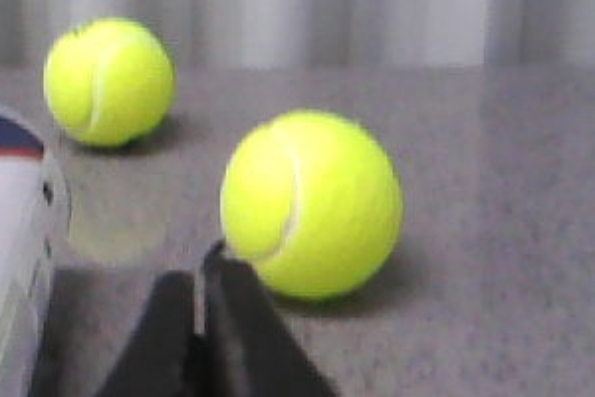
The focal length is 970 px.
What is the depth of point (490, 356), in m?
0.314
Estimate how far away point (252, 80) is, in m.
0.639
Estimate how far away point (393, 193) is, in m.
0.347
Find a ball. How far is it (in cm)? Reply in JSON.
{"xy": [310, 189], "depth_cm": 33.0}
